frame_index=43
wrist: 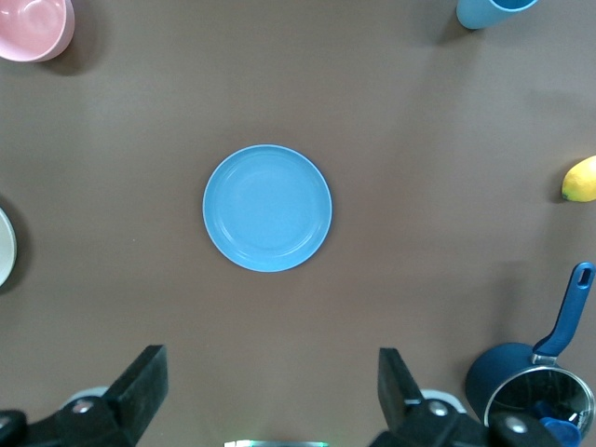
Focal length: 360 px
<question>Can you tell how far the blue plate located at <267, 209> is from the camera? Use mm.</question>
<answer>569</answer>
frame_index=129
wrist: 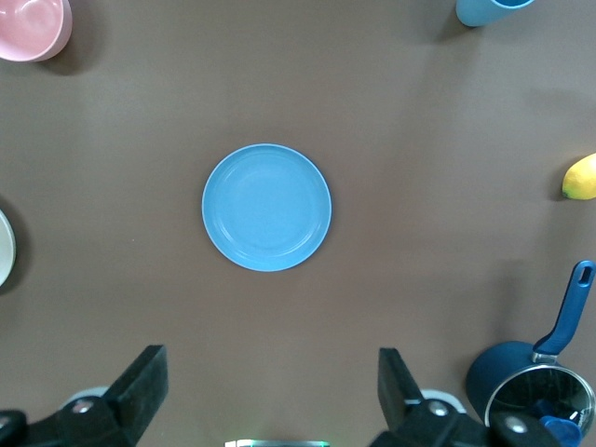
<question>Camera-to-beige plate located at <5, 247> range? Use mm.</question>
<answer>578</answer>
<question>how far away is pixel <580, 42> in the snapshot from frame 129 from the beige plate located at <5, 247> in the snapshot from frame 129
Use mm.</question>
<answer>938</answer>
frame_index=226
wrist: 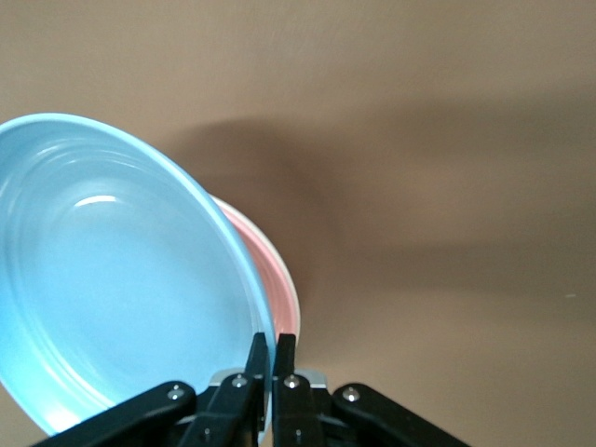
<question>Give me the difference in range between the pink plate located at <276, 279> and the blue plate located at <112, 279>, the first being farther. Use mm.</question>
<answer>69</answer>
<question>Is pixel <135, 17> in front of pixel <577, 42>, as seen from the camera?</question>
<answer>no</answer>
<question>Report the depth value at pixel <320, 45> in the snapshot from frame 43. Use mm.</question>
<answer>526</answer>
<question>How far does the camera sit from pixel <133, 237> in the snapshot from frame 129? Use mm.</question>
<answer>586</answer>
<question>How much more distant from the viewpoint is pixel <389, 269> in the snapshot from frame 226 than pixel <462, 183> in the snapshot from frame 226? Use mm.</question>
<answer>35</answer>
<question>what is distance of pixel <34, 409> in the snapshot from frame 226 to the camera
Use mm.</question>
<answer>195</answer>
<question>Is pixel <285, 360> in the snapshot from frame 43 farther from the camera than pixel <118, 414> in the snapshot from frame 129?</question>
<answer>yes</answer>
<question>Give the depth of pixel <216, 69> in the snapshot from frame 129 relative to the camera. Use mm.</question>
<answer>532</answer>
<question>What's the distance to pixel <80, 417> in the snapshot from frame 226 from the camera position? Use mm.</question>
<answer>197</answer>
